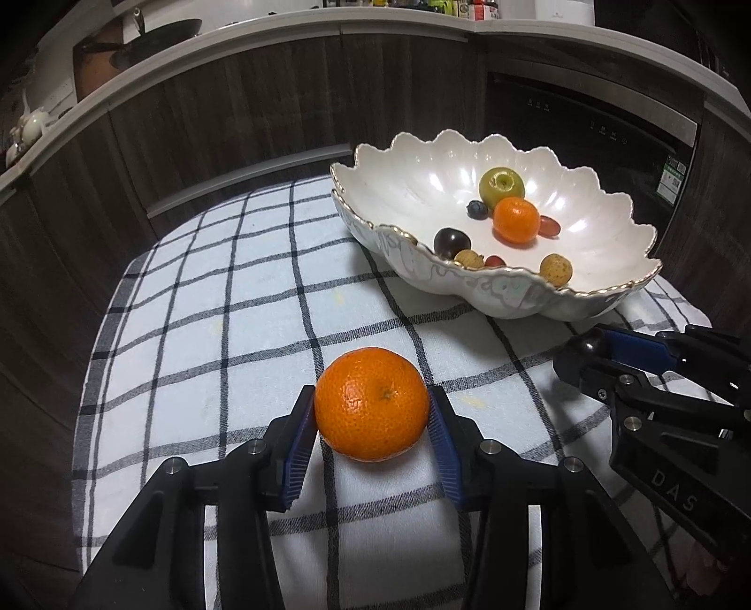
To slide the small brown-green round fruit near (499, 183) toward the centre of the photo, which side of it should I push, left or right?
right

If the mandarin near (371, 394) is handed over to where the small brown-green round fruit near (499, 183) sits, which way does it travel in the image, right or left?
right

Suppose the image is a map with north at the top. Is the small brown-green round fruit near (499, 183) north of the mandarin near (371, 394)?
yes

